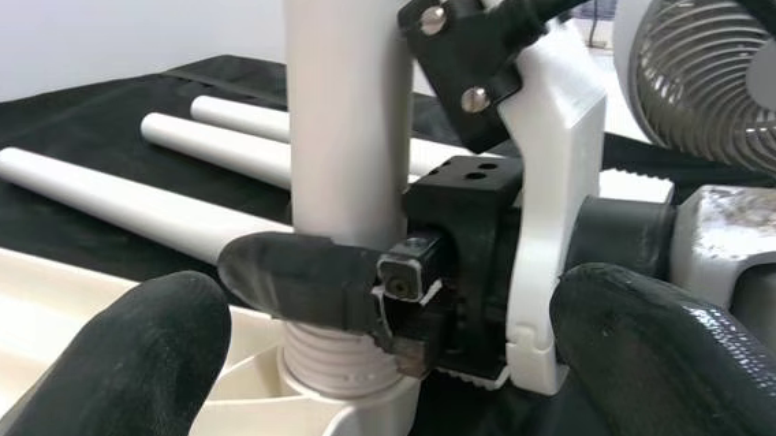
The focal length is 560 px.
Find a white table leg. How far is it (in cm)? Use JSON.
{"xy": [346, 84], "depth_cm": 15.7}
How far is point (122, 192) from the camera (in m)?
0.36
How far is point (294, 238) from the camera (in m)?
0.18
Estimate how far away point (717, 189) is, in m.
0.15
